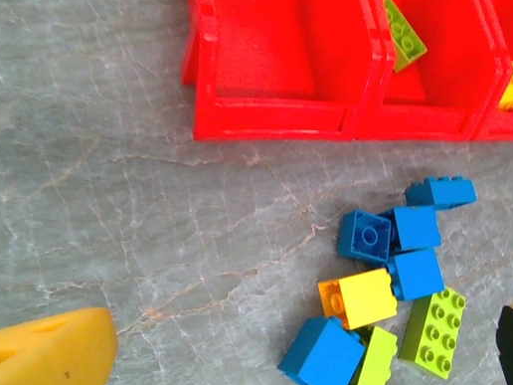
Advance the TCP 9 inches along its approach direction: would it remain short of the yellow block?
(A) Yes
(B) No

(B) No

